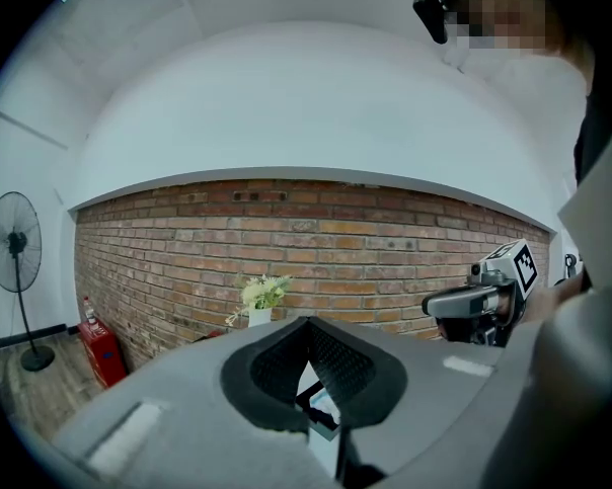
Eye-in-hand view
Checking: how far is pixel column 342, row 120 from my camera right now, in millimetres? 464 millimetres
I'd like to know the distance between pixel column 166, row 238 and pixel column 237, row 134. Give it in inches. 23.4 inches
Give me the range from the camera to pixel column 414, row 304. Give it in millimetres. 560 millimetres
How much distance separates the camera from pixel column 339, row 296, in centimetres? 56.9 centimetres
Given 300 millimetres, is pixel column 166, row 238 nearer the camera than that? No
